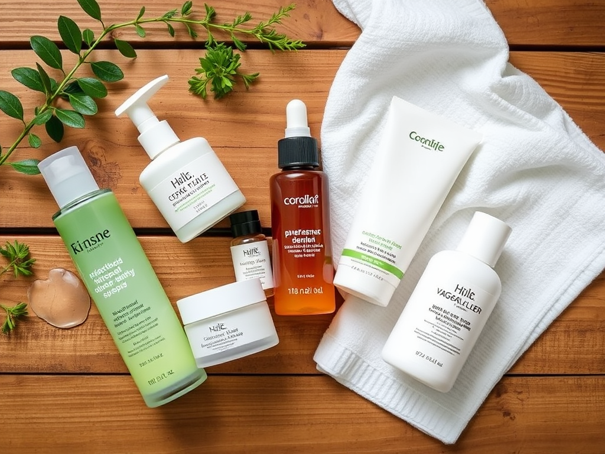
The range from the camera to the spot at pixel (584, 288) is fifty-three centimetres.
Judging by eye, the transparent bottle at (122, 281) is fifty centimetres from the camera.
From where the picture was taken, the amber glass dropper bottle at (300, 223) is about fifty centimetres away.
The white plastic bottle at (449, 307) lies at roughly forty-eight centimetres from the camera.
The range from the camera to the white pump dispenser at (181, 171) is fifty centimetres.
The white cream jar at (227, 322) lies at roughly forty-eight centimetres from the camera.
Judging by eye, the white squeeze tube at (401, 198) is fifty centimetres from the camera.
Measured from the camera, the spot at pixel (382, 172) is fifty centimetres away.
